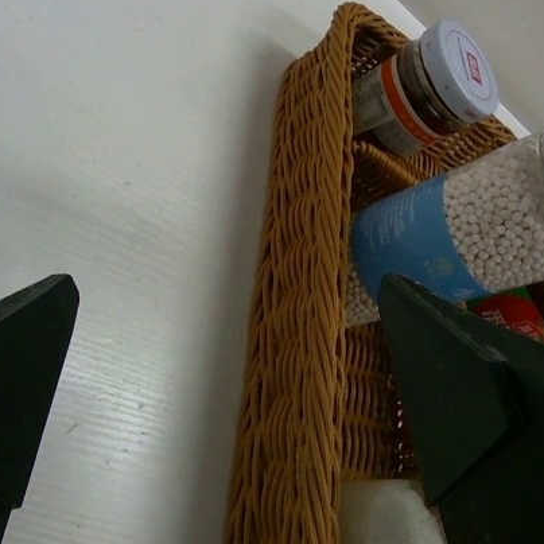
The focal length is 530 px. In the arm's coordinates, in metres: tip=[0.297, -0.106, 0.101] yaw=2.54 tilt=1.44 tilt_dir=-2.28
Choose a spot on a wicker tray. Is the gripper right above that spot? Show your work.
Wicker tray: pixel (322, 423)
Where the gripper would land: (90, 354)
Gap right in the picture ~ 0.067 m
Gap up in the picture ~ -0.027 m
Picture right, in the arm's axes = (cos(yaw), sin(yaw)) = (cos(2.54), sin(2.54)) = (-0.824, 0.566)
Picture up, in the arm's axes = (-sin(yaw), cos(yaw)) = (-0.566, -0.824)
Move = gap right * picture right + gap up * picture up = 0.067 * (-0.824, 0.566) + (-0.027) * (-0.566, -0.824) = (-0.040, 0.060) m
Goal = tip + move = (0.297, -0.106) + (-0.040, 0.060) = (0.257, -0.046) m
Distance to move = sqrt((-0.040)**2 + 0.060**2) = 0.072 m
Lined up (within 0.02 m)? 0.072 >= 0.02, so no
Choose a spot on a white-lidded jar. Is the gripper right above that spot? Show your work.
White-lidded jar: pixel (432, 89)
Where the gripper would land: (90, 354)
Gap right in the picture ~ 0.132 m
Gap up in the picture ~ 0.149 m
Picture right, in the arm's axes = (cos(yaw), sin(yaw)) = (cos(2.54), sin(2.54)) = (-0.824, 0.566)
Picture up, in the arm's axes = (-sin(yaw), cos(yaw)) = (-0.566, -0.824)
Move = gap right * picture right + gap up * picture up = 0.132 * (-0.824, 0.566) + 0.149 * (-0.566, -0.824) = (-0.193, -0.048) m
Goal = tip + move = (0.297, -0.106) + (-0.193, -0.048) = (0.104, -0.154) m
Distance to move = sqrt((-0.193)**2 + (-0.048)**2) = 0.199 m
Lined up (within 0.02 m)? 0.199 >= 0.02, so no
